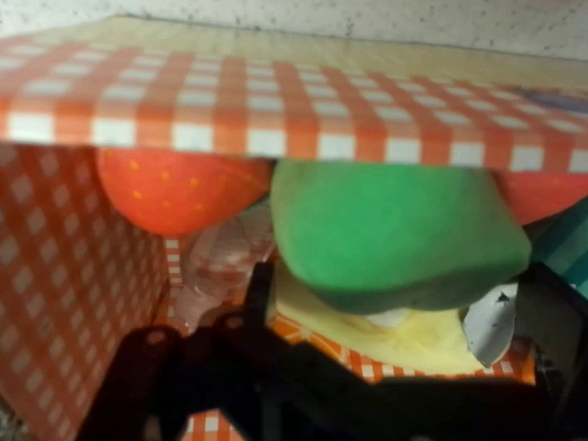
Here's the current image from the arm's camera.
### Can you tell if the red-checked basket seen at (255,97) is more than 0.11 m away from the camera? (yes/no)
No.

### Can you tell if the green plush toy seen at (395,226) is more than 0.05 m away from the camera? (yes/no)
Yes.

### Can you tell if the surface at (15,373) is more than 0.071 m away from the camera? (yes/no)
Yes.

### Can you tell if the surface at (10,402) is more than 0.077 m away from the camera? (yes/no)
Yes.

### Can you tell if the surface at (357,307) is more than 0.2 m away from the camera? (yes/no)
No.

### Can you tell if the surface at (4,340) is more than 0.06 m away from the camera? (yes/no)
Yes.

